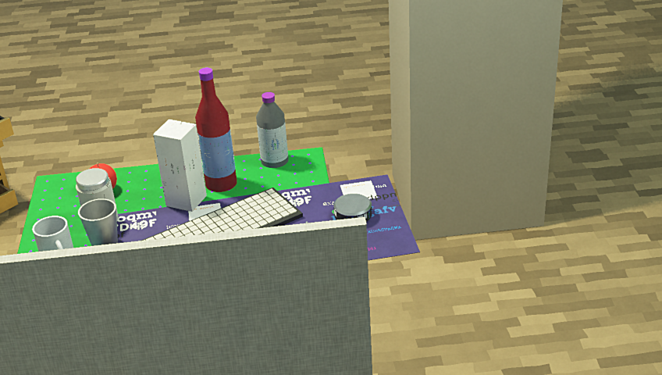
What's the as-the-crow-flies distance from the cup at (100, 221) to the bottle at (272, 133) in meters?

0.47

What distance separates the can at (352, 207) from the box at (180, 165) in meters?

0.39

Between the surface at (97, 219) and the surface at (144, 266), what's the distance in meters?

0.54

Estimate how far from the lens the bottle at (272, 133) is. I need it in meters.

2.36

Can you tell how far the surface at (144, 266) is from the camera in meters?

1.61

